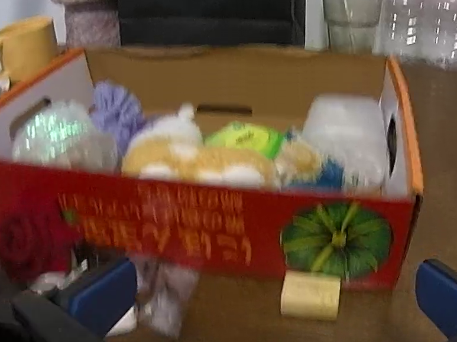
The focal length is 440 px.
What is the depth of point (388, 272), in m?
0.234
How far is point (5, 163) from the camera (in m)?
0.241
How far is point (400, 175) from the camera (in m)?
0.261
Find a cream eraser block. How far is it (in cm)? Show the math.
Location: (311, 296)
Edge pixels: (281, 292), (339, 299)
Size in pixels = sqrt((339 - 281)^2 + (299 - 292)^2) = 58 px
Actual size: about 3.2 cm
Distance = focal length * actual size / size in pixels = 440 * 3.2 / 58 = 24.3 cm
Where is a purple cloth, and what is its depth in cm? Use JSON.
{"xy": [117, 114], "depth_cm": 34.9}
